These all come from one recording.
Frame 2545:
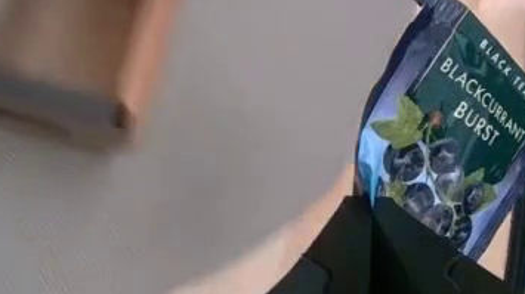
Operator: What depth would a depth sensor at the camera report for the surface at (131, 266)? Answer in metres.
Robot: 0.187m
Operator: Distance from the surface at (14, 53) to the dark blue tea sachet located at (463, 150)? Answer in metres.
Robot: 0.148m
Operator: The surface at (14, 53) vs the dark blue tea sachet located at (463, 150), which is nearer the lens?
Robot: The dark blue tea sachet located at (463, 150)
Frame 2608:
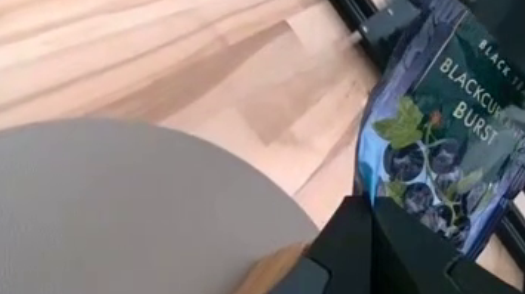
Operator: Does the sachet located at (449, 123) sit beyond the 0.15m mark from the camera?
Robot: No
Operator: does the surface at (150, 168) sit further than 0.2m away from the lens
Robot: Yes
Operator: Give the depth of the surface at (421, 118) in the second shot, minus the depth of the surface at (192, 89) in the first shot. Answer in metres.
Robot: -0.100m
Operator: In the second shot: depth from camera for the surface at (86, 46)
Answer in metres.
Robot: 0.343m
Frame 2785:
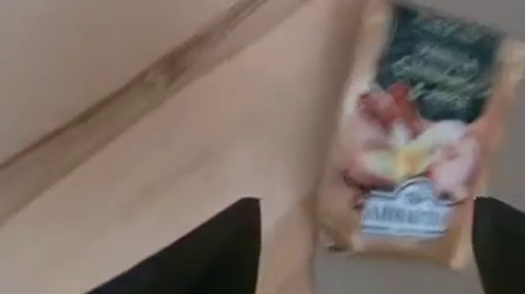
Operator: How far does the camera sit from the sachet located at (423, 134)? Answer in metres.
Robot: 0.128m
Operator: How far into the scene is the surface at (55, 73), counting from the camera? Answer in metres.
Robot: 0.111m
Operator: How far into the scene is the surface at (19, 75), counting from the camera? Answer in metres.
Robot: 0.110m
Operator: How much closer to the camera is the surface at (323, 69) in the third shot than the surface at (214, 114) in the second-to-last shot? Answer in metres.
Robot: 0.264m
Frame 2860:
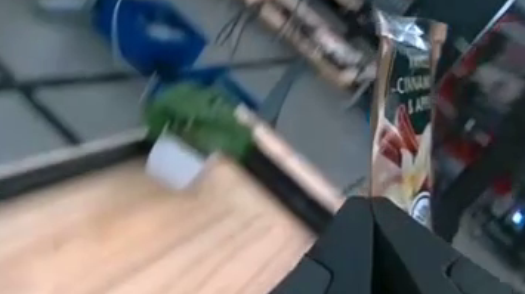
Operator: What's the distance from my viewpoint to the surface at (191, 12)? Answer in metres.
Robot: 3.577m
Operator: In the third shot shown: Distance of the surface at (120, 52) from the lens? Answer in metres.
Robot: 0.114m
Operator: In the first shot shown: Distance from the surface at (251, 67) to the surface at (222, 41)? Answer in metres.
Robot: 0.017m
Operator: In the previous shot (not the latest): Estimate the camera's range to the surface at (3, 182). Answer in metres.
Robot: 0.114m
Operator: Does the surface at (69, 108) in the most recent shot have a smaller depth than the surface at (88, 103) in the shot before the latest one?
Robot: No
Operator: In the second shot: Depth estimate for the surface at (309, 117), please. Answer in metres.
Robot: 0.472m
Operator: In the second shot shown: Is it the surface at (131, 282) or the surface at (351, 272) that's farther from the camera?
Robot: The surface at (131, 282)
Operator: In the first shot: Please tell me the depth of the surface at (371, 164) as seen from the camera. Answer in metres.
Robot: 0.101m
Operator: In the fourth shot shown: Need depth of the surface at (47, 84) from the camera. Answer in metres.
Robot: 2.175m
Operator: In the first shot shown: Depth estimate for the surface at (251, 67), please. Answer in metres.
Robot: 0.215m
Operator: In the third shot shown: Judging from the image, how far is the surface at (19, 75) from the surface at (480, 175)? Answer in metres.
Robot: 0.124m
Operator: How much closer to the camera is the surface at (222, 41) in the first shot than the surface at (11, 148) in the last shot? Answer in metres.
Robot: 1.568m
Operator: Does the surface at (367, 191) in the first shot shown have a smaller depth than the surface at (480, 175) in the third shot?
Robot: Yes
